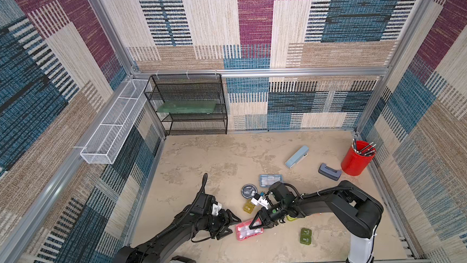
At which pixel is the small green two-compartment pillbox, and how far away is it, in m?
(305, 238), 0.819 m
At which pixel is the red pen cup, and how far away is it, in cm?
(360, 155), 91.7 cm
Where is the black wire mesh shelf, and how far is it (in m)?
(185, 102), 1.087 m
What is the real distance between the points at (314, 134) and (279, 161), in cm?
31.1
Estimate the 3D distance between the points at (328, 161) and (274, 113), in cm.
40.5
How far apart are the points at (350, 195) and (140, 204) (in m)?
0.942
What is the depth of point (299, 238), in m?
0.844
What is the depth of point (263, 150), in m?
1.146
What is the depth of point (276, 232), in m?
0.854
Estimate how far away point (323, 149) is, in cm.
114.4
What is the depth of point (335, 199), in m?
0.530
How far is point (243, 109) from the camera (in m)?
1.157
